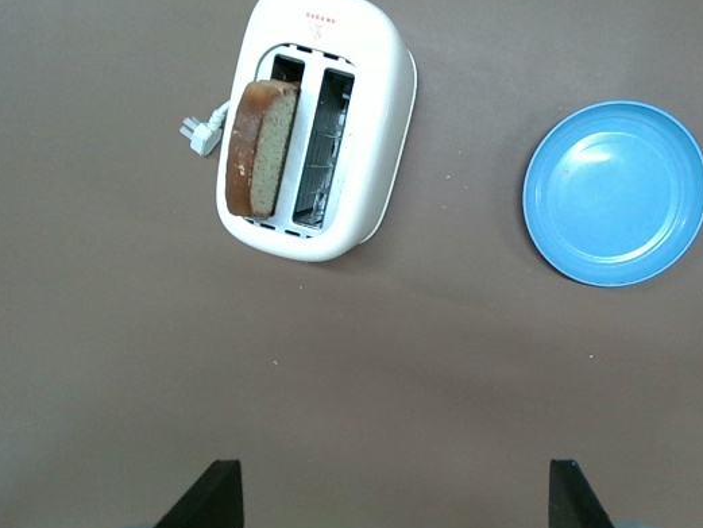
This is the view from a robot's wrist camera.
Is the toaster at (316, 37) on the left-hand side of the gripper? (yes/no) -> yes
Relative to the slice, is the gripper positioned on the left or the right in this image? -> right
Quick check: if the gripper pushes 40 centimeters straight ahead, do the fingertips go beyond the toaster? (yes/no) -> yes
